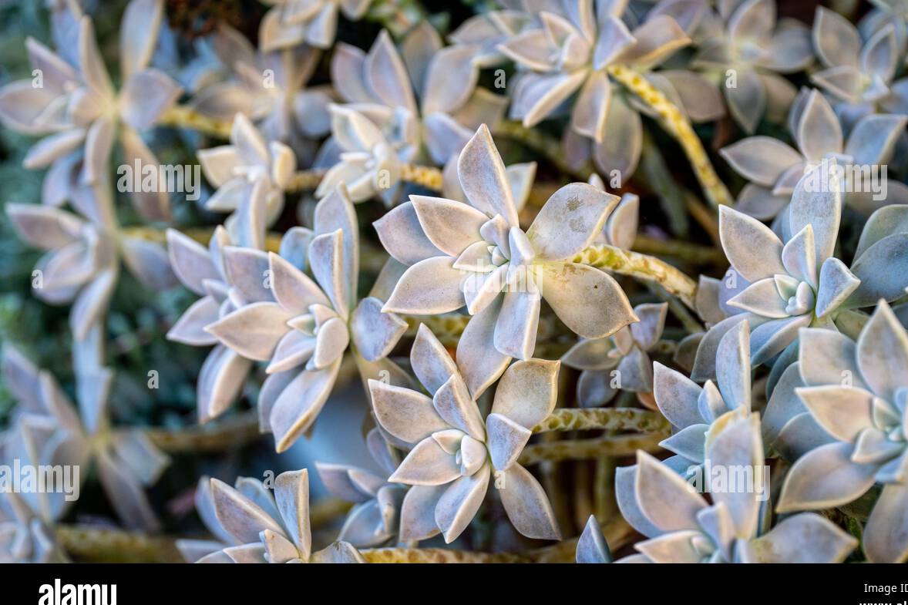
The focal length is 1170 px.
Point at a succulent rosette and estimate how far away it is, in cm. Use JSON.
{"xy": [502, 264], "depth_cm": 36.7}
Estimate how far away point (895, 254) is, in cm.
36.5
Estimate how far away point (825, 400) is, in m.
0.33
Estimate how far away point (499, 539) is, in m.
0.46
